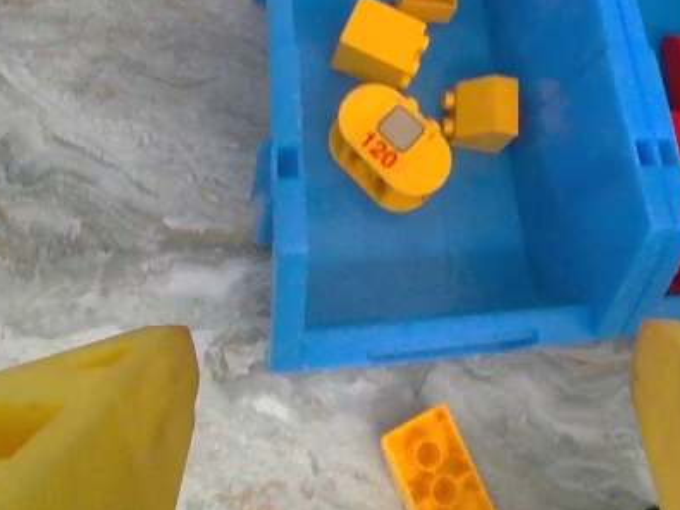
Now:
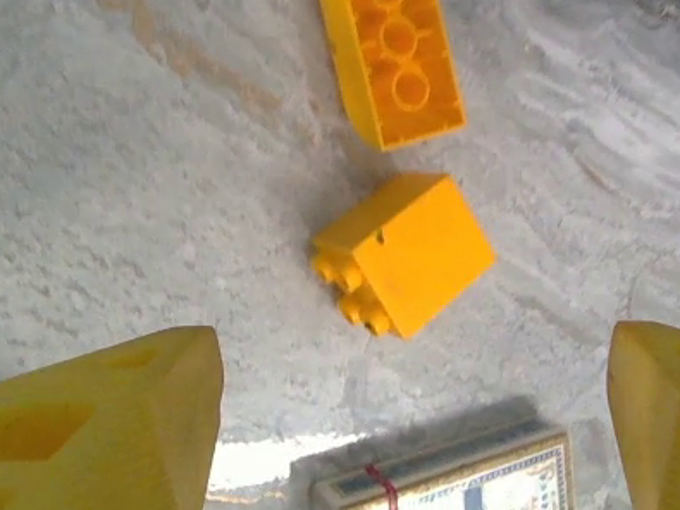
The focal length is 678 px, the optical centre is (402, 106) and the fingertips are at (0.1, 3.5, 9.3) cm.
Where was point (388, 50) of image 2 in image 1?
[438, 503]
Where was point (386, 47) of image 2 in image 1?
[436, 501]
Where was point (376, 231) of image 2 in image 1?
out of view
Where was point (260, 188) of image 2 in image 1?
out of view
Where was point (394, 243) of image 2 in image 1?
out of view
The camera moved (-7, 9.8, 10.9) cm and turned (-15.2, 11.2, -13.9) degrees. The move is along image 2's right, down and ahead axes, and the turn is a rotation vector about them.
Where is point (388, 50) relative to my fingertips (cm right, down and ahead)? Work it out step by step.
Same point in image 1: (438, 503)
Lens distortion: small
With the camera's turn undone = (438, 503) rotated by (15.2, -11.2, 13.9) degrees = (241, 278)
Parallax in y = 278 - 50 = 228 px
Pixels from centre = 278 - 106 = 172 px
Depth = (focal length * move down - pixels from centre * move ahead) / parallax = (678 * 9.8 - 172 * 10.9) / 228 = (6644.4 - 1874.8) / 228 = 4769.6 / 228 = 20.9 cm
Right of the camera = (x - centre x) * depth / focal length = (388 - 402) * 20.9 / 678 = -0.4 cm
Down from the camera = (y - centre y) * depth / focal length = (50 - 106) * 20.9 / 678 = -1.7 cm
From the fingertips = (right, down, depth) - fingertips = (-0.4, -1.7, 20.9) - (0.1, 3.5, 9.3) = (-0.5, -5.2, 11.6) cm
Is that point where the fingertips would close? no
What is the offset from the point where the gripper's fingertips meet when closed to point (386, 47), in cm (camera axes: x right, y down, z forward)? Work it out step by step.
Same point in image 1: (436, 501)
Lens distortion: small
With the camera's turn undone = (436, 501) rotated by (15.2, -11.2, 13.9) degrees = (239, 276)
Parallax in y = 276 - 47 = 229 px
Pixels from centre = 276 - 106 = 170 px
Depth = (focal length * move down - pixels from centre * move ahead) / parallax = (678 * 9.8 - 170 * 10.9) / 229 = (6644.4 - 1853) / 229 = 4791.4 / 229 = 20.9 cm
Right of the camera = (x - centre x) * depth / focal length = (386 - 402) * 20.9 / 678 = -0.5 cm
Down from the camera = (y - centre y) * depth / focal length = (47 - 106) * 20.9 / 678 = -1.8 cm
From the fingertips = (right, down, depth) - fingertips = (-0.5, -1.8, 20.9) - (0.1, 3.5, 9.3) = (-0.6, -5.3, 11.6) cm
Is that point where the fingertips would close? no
